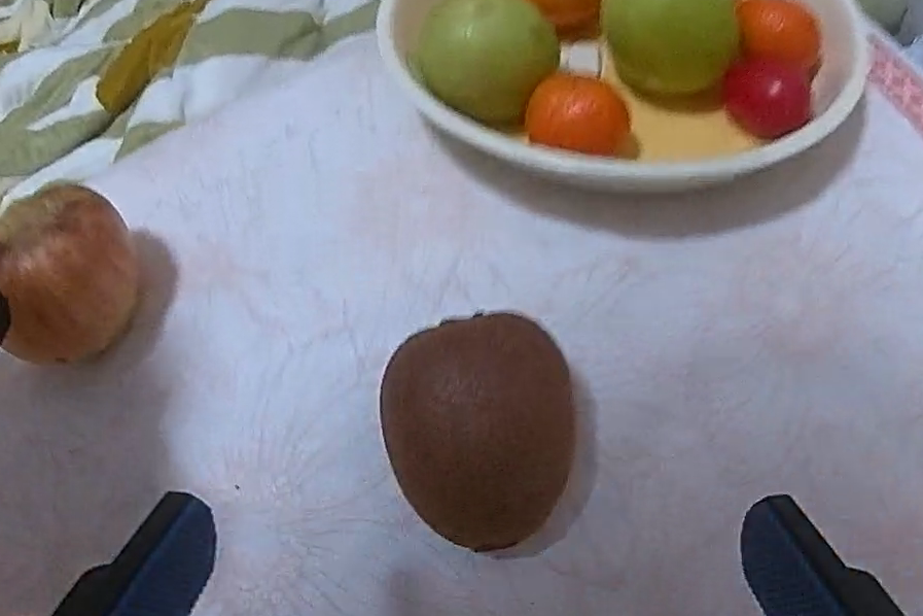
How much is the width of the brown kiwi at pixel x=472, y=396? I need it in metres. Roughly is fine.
0.05 metres
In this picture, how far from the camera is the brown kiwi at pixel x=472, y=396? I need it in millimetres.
155 millimetres
